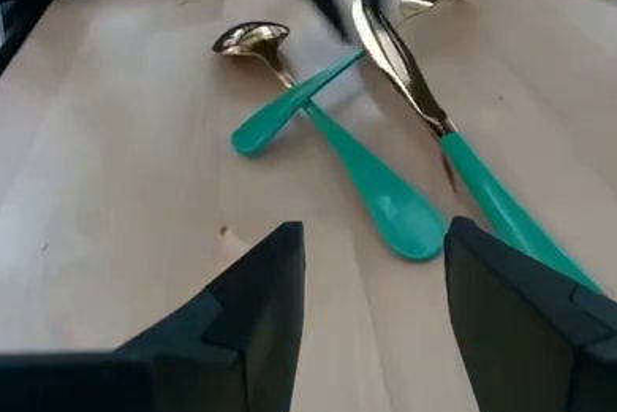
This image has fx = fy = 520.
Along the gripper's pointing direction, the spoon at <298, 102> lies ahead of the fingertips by 14.0 centimeters.
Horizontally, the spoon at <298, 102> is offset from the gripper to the left.
